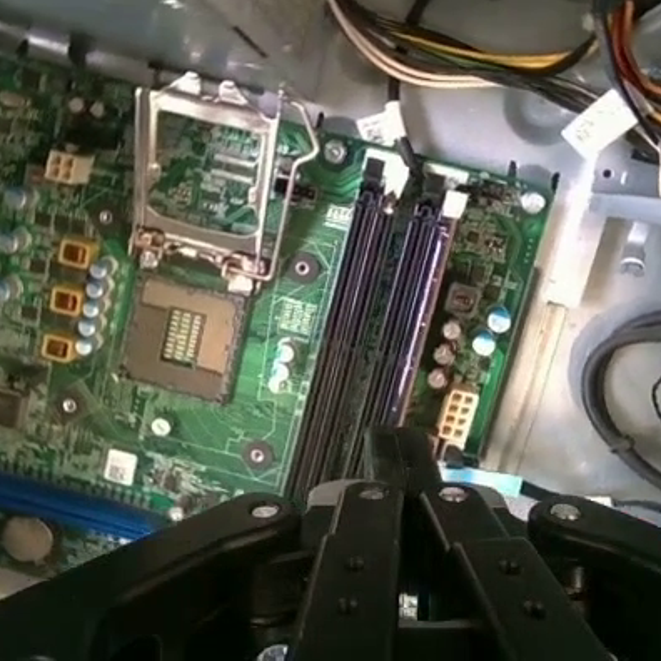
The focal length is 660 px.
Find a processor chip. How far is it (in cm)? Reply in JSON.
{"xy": [186, 331], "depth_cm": 24.6}
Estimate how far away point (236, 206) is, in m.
0.238
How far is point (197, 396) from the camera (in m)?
0.246
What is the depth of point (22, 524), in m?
0.255
